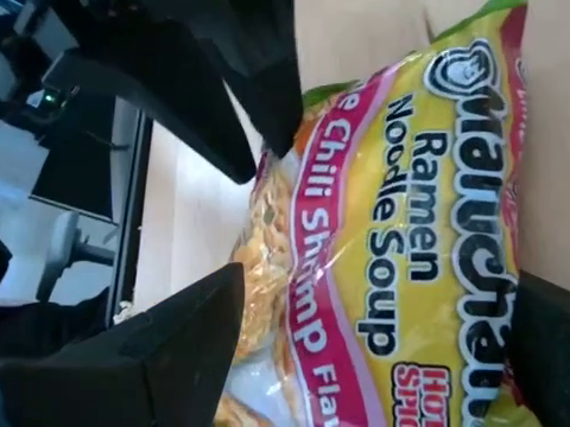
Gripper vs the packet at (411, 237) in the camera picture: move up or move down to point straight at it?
Up
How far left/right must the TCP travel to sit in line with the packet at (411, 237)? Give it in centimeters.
0.8 cm right
